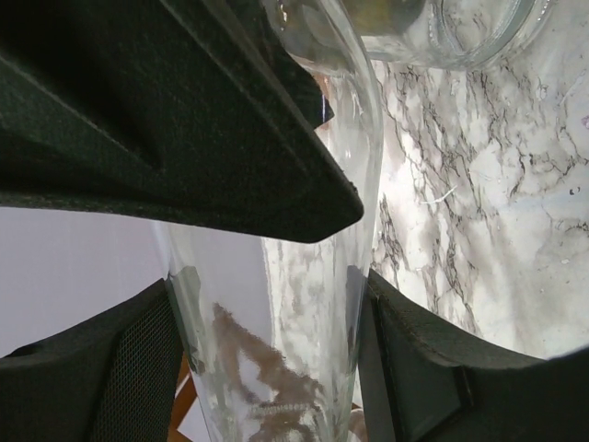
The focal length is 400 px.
Prompt: How far is the spot at 56,261 from me, looking through this camera?
Response: Approximately 57.9 centimeters

Prompt: What is the depth value of the spot at 427,72?
Response: Approximately 31.8 centimeters

Prompt: What's the camera depth reading for the spot at 37,24?
Response: Approximately 5.2 centimeters

Prompt: Which is further off, the spot at 466,100 or the spot at 387,219?
Response: The spot at 387,219

Prompt: Depth reading at the spot at 113,130?
Response: Approximately 6.0 centimeters

